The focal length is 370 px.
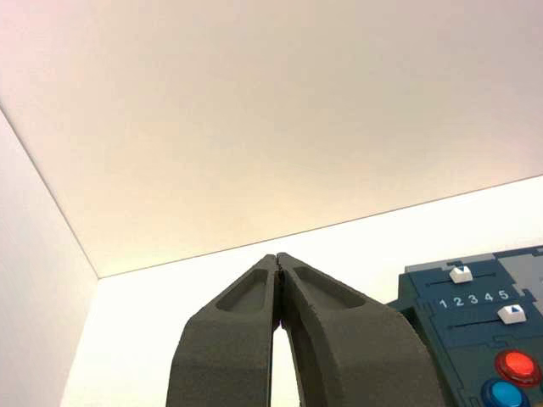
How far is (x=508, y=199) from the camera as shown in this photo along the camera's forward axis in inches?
24.43

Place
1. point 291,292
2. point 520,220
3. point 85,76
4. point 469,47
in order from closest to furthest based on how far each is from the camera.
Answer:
1. point 291,292
2. point 85,76
3. point 469,47
4. point 520,220

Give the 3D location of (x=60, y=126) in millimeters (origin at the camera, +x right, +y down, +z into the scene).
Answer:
(-297, -108, 501)

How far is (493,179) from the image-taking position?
2.118ft

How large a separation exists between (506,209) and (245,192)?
16.50 inches

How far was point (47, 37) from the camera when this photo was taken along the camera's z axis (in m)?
0.447

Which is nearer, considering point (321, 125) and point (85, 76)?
point (85, 76)

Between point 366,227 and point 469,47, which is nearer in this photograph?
point 469,47

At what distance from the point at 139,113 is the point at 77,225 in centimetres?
22.1

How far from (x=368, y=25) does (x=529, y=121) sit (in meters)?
0.318

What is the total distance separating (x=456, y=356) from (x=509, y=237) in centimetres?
29.4

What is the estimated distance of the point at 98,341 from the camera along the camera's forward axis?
20.56 inches

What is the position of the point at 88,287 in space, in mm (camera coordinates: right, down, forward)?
(-304, 139, 592)

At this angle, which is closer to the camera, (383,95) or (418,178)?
(383,95)

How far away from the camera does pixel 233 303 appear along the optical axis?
0.302ft

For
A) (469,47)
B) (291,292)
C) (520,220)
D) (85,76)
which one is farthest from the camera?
(520,220)

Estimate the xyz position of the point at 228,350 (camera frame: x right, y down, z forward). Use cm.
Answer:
(-0.9, 2.9, 7.2)

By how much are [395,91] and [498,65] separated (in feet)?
0.504

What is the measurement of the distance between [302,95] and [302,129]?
5.0cm

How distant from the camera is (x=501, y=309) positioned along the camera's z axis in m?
0.370

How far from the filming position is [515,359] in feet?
1.050

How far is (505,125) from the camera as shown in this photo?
597mm

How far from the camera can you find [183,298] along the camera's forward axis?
1.849 ft
